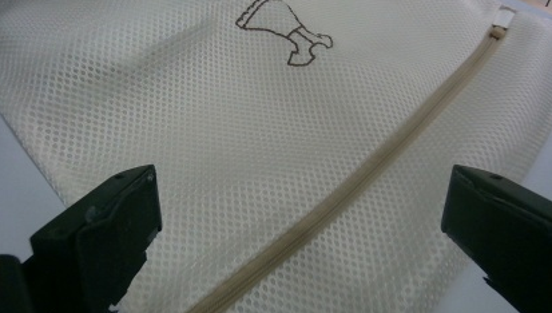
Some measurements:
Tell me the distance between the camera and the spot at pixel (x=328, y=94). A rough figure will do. Approximately 21cm.
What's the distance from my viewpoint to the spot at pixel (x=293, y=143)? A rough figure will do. Around 19cm.
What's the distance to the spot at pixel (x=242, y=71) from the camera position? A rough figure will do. It's about 21cm away.
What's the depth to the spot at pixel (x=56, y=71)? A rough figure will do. The camera is 18cm from the spot at pixel (x=56, y=71).
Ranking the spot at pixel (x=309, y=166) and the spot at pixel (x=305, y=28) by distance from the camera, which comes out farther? The spot at pixel (x=305, y=28) sits farther back.
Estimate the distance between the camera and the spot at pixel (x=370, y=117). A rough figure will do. That's 20cm.
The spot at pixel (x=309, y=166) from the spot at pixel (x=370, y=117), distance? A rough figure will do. About 6cm.
